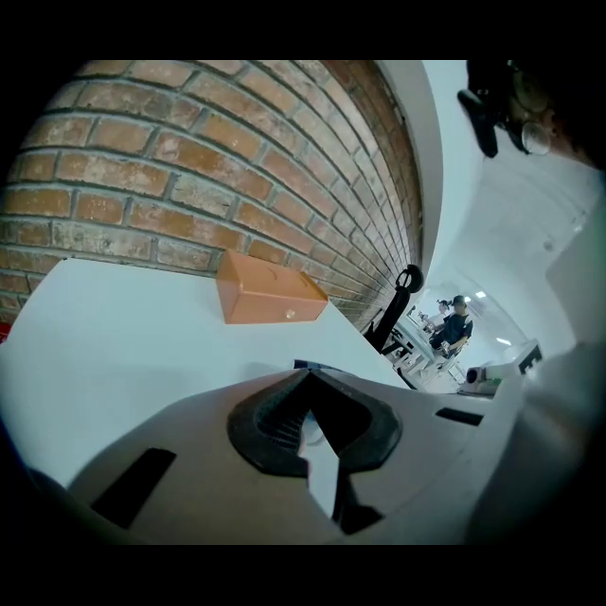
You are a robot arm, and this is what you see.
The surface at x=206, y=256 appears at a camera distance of 25.6 centimetres.
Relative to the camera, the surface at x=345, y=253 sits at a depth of 51.2 centimetres.
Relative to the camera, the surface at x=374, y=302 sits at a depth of 120.8 centimetres.
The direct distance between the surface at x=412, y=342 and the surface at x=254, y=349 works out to 168.8 centimetres.
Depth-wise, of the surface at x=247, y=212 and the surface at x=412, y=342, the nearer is the surface at x=247, y=212.
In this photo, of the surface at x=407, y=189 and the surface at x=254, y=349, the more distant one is the surface at x=407, y=189.
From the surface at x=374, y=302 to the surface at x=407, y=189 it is 92.8 centimetres.
